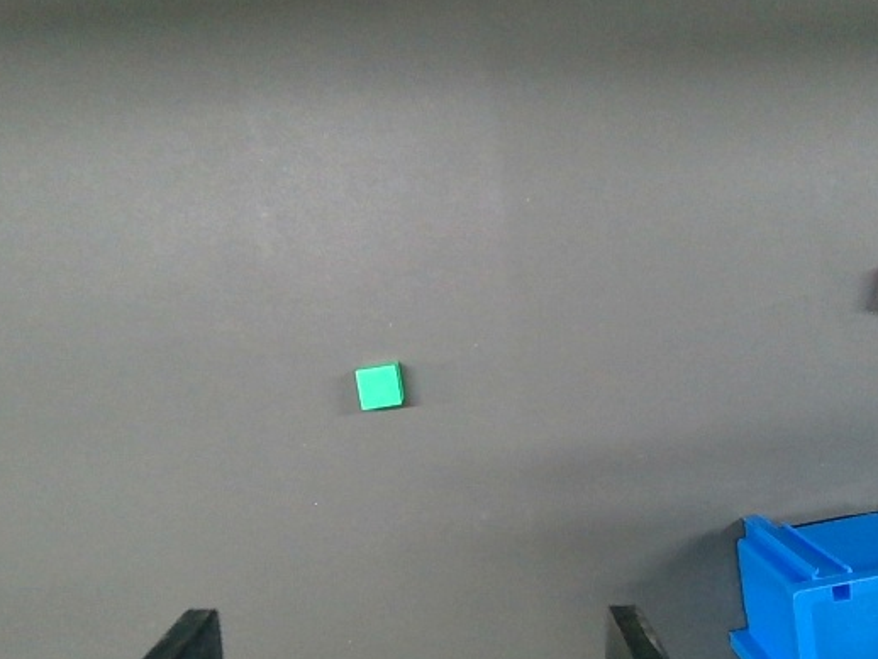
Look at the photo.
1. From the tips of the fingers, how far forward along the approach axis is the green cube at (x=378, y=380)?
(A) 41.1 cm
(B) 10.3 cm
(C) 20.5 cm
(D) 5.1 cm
(A) 41.1 cm
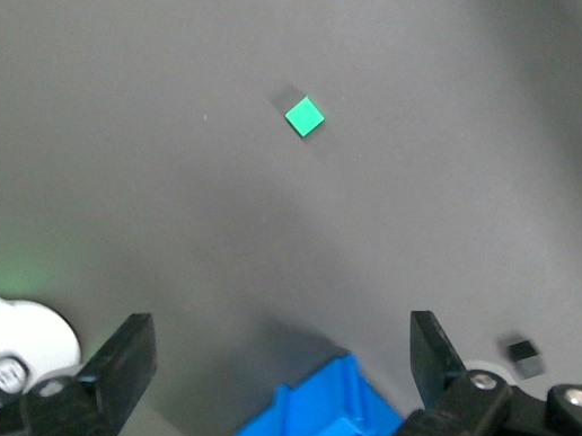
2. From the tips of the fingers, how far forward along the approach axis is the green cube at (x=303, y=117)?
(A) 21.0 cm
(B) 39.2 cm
(B) 39.2 cm
